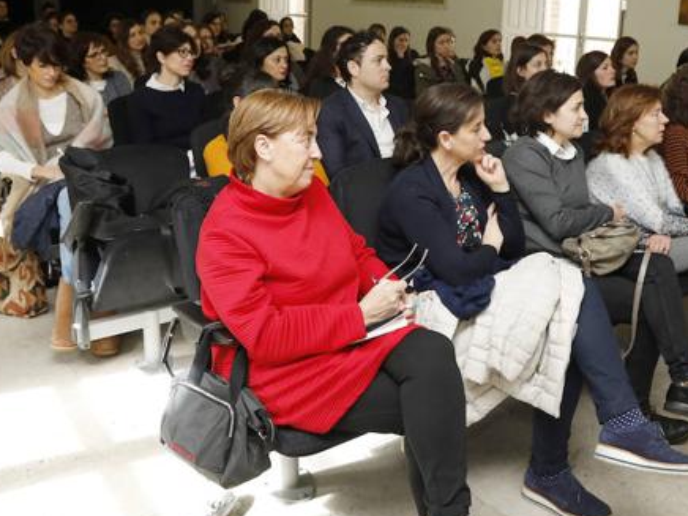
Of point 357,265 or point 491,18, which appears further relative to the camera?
point 491,18

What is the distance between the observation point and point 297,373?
2.06 m

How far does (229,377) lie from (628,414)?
1036mm

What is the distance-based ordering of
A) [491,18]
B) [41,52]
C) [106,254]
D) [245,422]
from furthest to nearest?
[491,18], [41,52], [106,254], [245,422]

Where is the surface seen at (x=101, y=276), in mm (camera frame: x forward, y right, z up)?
(3112, -812, -64)

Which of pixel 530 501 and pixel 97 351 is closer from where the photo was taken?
pixel 530 501

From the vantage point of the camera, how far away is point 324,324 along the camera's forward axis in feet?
6.72

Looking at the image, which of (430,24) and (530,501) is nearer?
(530,501)

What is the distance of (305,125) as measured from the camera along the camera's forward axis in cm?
214

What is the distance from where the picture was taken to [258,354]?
6.58 feet

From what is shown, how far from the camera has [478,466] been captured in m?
2.75

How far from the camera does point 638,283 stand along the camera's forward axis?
111 inches

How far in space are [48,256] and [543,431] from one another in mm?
2134

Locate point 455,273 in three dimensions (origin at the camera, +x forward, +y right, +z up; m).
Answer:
(2.40, 0.29, -0.04)

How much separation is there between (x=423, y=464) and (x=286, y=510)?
1.99 ft

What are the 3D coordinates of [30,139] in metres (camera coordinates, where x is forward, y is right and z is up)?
(3.89, -1.31, 0.49)

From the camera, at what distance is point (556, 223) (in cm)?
289

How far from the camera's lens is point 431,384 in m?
2.02

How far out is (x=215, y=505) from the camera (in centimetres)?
239

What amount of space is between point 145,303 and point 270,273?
132 cm

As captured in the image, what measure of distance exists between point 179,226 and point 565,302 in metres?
1.00

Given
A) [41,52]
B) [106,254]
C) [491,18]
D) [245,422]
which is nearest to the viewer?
[245,422]

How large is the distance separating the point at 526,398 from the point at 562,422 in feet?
0.52
